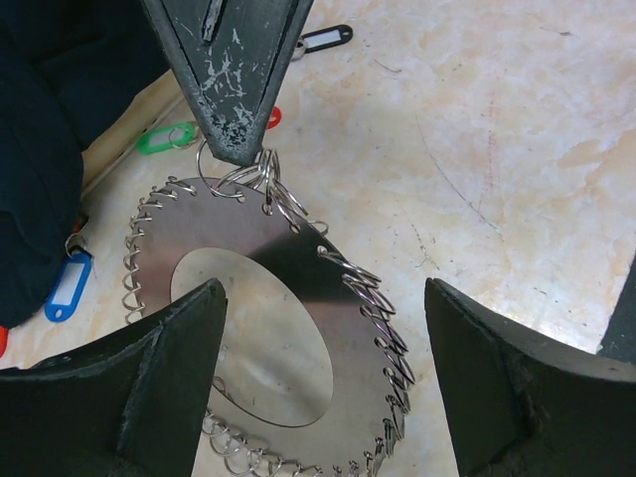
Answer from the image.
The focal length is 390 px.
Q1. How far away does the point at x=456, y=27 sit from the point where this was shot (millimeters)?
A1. The camera is separated from the point at x=456, y=27 by 299 millimeters.

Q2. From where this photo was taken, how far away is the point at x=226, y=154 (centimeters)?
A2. The range from the camera to the point at x=226, y=154 is 11.7 centimeters.

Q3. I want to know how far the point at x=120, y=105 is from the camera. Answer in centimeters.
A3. The point at x=120, y=105 is at a depth of 25.8 centimeters.

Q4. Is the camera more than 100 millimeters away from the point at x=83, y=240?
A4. Yes

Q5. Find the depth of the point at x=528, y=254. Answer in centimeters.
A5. Measured from the camera, the point at x=528, y=254 is 20.9 centimeters away.

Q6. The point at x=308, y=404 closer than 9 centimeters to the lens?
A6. No

